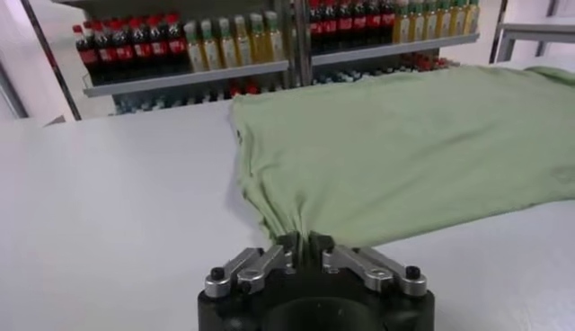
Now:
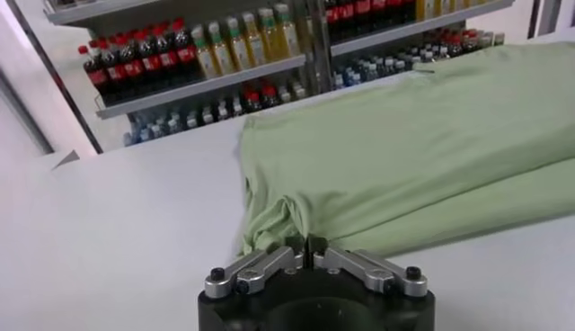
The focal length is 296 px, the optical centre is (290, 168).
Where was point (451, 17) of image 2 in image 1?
[423, 44]
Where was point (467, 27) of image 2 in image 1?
[439, 56]
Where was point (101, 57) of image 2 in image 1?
[94, 37]
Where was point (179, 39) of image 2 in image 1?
[171, 31]
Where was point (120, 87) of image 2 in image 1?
[110, 69]
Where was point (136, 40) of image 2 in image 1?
[130, 26]
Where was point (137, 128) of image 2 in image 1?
[122, 110]
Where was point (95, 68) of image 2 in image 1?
[87, 48]
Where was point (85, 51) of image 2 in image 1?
[79, 31]
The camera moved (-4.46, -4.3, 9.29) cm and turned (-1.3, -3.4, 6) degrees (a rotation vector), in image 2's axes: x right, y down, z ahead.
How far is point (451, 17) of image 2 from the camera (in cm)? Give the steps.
Match in image 1: (423, 44)
Lens distortion: small
Without the rotation = (423, 44) rotated by (1.3, 3.4, -6) degrees = (431, 18)
Parallax in x = 431 - 451 = -20 px
Pixels from centre = 431 - 290 = 141 px
Depth = (focal length * move right - pixels from centre * move ahead) / parallax = (296 * (-4.46) - 141 * 9.29) / (-20) = (-1320.16 - 1309.89) / (-20) = -2630.05 / (-20) = 131.5 cm
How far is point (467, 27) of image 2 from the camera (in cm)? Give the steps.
Match in image 1: (439, 56)
Lens distortion: small
Without the rotation = (439, 56) rotated by (1.3, 3.4, -6) degrees = (450, 28)
Parallax in x = 450 - 467 = -17 px
Pixels from centre = 450 - 290 = 160 px
Depth = (focal length * move right - pixels from centre * move ahead) / parallax = (296 * (-4.46) - 160 * 9.29) / (-17) = (-1320.16 - 1486.4) / (-17) = -2806.56 / (-17) = 165.1 cm
